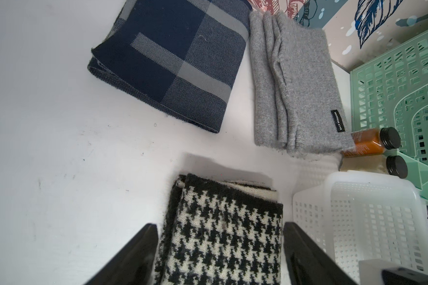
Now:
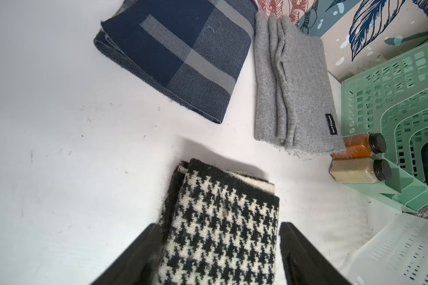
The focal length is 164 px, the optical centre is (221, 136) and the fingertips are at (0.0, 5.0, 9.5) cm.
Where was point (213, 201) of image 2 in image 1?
[211, 215]
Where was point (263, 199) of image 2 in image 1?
[264, 208]
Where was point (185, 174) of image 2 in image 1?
[182, 189]
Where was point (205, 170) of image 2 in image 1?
[201, 185]
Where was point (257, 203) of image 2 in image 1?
[258, 212]
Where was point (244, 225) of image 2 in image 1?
[246, 236]
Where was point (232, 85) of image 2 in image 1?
[228, 93]
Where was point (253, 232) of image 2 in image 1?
[254, 242]
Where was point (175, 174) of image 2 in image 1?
[173, 189]
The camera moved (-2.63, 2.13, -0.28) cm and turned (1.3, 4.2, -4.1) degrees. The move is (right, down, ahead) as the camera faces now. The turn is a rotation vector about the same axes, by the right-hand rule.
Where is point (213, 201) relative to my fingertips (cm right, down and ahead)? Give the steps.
Match in image 1: (211, 215)
Lens distortion: small
With the camera's turn undone = (211, 215) rotated by (-1.3, -4.2, 4.1) degrees = (193, 219)
Parallax in x = 193 - 213 = -20 px
Pixels from centre = 193 - 221 = -28 px
Depth = (focal length · move right - pixels from centre · move ahead) / parallax = (164 · (-2.63) - (-28) · (-0.28)) / (-20) = (-431.32 - 7.84) / (-20) = -439.16 / (-20) = 22.0 cm
Right of the camera ≈ -1.1 cm
Down from the camera ≈ 8.1 cm
From the fingertips = (right, down, depth) - fingertips = (-1.1, 8.1, 22.0) - (0.0, 5.0, 9.5) = (-1.1, 3.1, 12.5) cm
Between the fingers? no
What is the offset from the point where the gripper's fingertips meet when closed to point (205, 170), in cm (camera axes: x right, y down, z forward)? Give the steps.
Match in image 1: (201, 185)
Lens distortion: small
With the camera's turn undone = (201, 185) rotated by (-1.3, -4.2, 4.1) degrees = (185, 188)
Parallax in x = 185 - 205 = -20 px
Pixels from centre = 185 - 221 = -36 px
Depth = (focal length · move right - pixels from centre · move ahead) / parallax = (164 · (-2.63) - (-36) · (-0.28)) / (-20) = (-431.32 - 10.08) / (-20) = -441.4 / (-20) = 22.1 cm
Right of the camera ≈ -2.2 cm
Down from the camera ≈ 4.4 cm
From the fingertips = (right, down, depth) - fingertips = (-2.2, 4.4, 22.1) - (0.0, 5.0, 9.5) = (-2.2, -0.6, 12.6) cm
Between the fingers? no
